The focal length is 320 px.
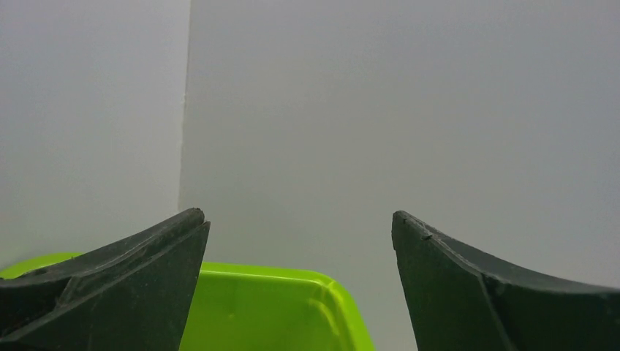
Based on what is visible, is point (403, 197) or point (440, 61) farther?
point (403, 197)

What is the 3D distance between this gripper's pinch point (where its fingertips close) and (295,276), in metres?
0.188

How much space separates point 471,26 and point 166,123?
1.207ft

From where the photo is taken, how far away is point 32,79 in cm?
23.8

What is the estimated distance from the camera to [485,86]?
1.084ft

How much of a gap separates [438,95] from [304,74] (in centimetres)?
15.3

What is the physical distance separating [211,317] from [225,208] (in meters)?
0.182

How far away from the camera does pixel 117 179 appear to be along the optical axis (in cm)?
34.9

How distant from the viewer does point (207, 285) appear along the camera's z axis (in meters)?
0.303

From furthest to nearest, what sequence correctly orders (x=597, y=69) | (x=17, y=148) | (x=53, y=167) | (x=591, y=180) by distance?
(x=591, y=180) > (x=597, y=69) > (x=53, y=167) > (x=17, y=148)

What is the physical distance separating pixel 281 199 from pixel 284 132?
94 millimetres

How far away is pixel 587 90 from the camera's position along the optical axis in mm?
308

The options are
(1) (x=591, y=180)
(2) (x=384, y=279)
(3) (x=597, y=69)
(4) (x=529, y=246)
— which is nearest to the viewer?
(3) (x=597, y=69)

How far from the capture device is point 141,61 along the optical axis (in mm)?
336

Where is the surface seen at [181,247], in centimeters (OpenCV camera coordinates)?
(-4.8, 2.6, 12.1)

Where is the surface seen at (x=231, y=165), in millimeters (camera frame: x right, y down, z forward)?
(-107, -19, 440)

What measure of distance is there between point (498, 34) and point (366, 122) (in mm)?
157

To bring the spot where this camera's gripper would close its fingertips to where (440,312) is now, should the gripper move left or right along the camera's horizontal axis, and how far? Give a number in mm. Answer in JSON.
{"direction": "right", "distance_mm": 44}

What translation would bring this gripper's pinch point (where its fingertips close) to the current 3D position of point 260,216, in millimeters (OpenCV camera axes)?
(-64, 37, 308)

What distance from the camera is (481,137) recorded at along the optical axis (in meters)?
0.347

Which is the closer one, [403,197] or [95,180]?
[95,180]

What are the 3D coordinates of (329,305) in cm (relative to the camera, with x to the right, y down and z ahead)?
(2.0, 12.2, 30.7)

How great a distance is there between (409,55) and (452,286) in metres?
0.311

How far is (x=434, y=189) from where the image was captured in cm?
37.9

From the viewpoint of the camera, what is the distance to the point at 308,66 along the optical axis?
371 mm

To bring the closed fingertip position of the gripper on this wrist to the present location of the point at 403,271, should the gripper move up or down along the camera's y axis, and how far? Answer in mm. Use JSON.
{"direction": "down", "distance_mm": 21}

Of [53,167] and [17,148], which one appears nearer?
[17,148]
